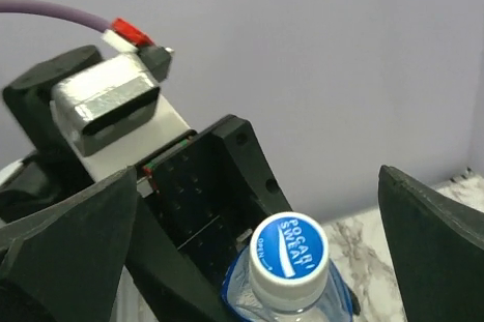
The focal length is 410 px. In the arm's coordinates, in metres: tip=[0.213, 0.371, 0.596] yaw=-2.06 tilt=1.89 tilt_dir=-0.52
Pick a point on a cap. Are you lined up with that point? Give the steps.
Cap: at (288, 247)
Going straight down, the gripper lands at: (263, 217)
Offset right in the picture: about 0.009 m
Offset up in the picture: about -0.012 m
Picture right, in the arm's axes = (cos(yaw), sin(yaw)) = (cos(-2.06), sin(-2.06)) = (-0.470, -0.883)
Picture up, in the arm's axes = (-sin(yaw), cos(yaw)) = (0.883, -0.470)
Move = offset right * picture right + offset up * picture up = 0.009 * (-0.470, -0.883) + (-0.012) * (0.883, -0.470) = (-0.015, -0.002) m
Target = tip + move = (0.213, 0.371) + (-0.015, -0.002) = (0.198, 0.369) m
Length of the move = sqrt((-0.015)^2 + (-0.002)^2) = 0.015 m
Lined up (within 0.02 m)? 0.015 < 0.02, so yes
